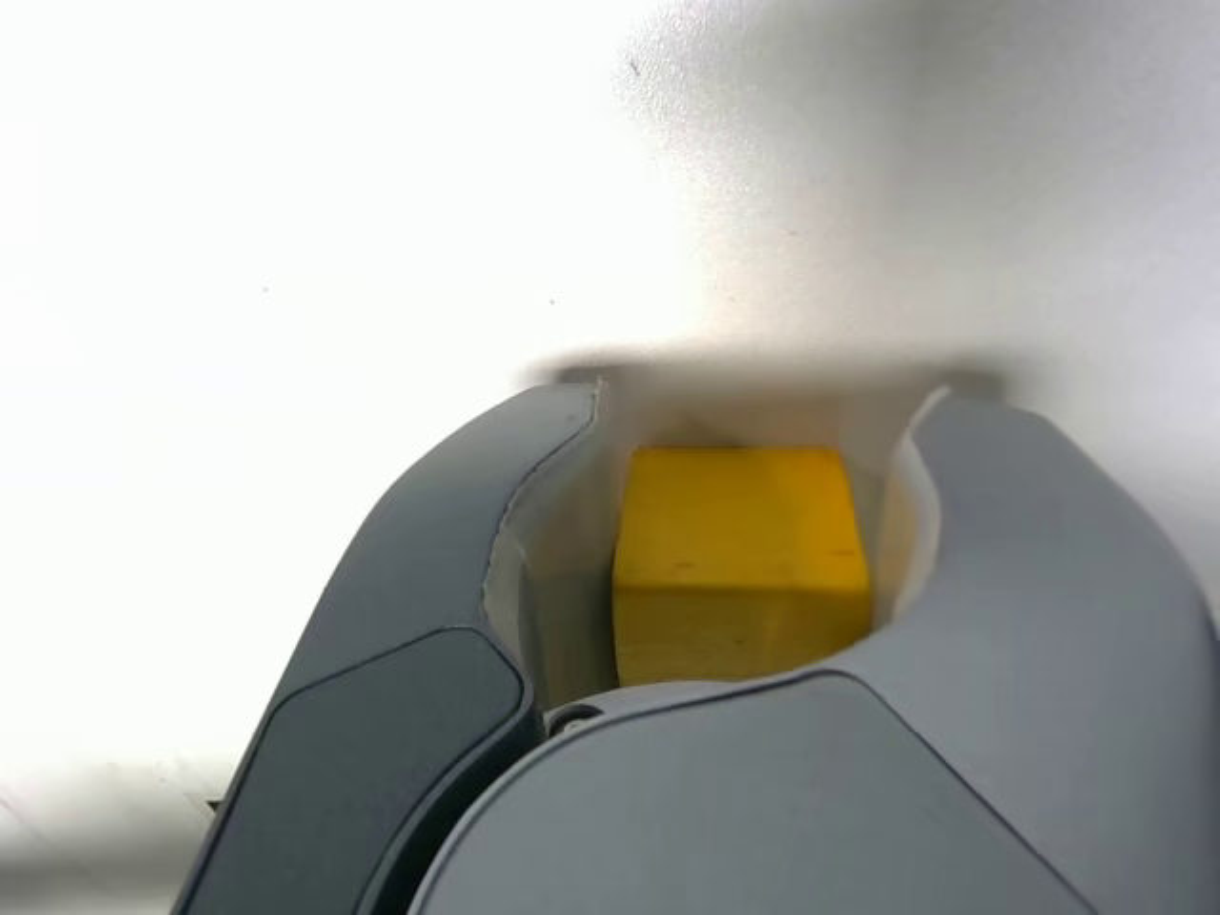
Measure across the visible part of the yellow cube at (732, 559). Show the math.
Actual span ≈ 3.9 cm
Edges: (615, 567), (864, 552)
Apparent span = √((864 - 615)² + (567 - 552)²) = 249 px
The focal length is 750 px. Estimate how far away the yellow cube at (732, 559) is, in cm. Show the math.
Distance from the camera = focal length × actual span / apparent span = 750 × 3.9 / 249 = 11.7 cm
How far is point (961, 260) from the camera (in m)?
0.12
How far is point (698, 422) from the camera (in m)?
0.14
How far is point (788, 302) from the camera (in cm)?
12.8
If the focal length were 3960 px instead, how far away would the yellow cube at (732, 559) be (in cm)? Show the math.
Distance from the camera = focal length × actual span / apparent span = 3960 × 3.9 / 249 = 62.0 cm
